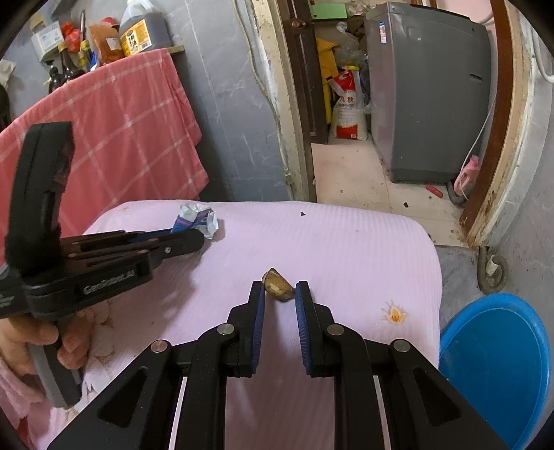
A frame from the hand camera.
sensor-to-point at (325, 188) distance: 101.5 centimetres
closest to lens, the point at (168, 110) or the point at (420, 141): the point at (168, 110)
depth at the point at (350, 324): 10.8 centimetres
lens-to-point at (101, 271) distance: 8.0 centimetres
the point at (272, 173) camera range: 65.7 centimetres
